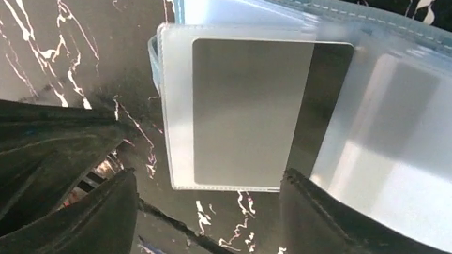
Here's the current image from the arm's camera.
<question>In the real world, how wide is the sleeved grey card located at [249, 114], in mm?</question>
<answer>about 52 millimeters</answer>
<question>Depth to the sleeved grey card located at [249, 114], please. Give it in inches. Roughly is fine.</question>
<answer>about 6 inches</answer>
